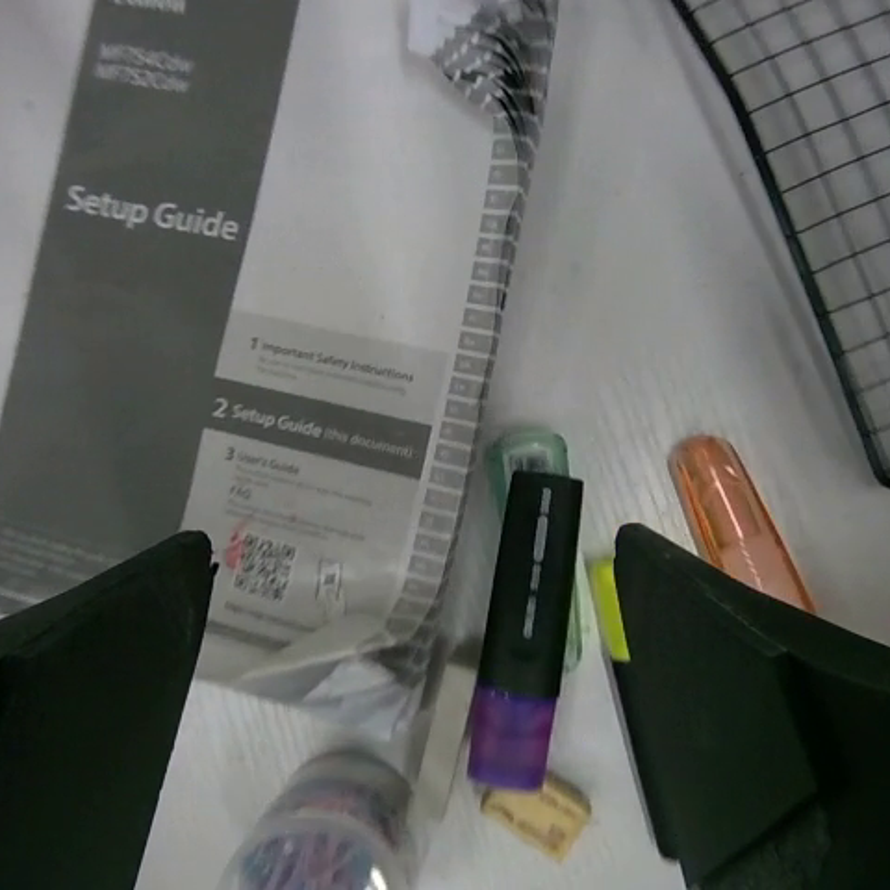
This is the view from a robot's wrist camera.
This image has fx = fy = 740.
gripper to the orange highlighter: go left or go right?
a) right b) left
a

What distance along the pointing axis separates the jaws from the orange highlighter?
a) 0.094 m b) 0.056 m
b

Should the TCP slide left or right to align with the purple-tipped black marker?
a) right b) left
a

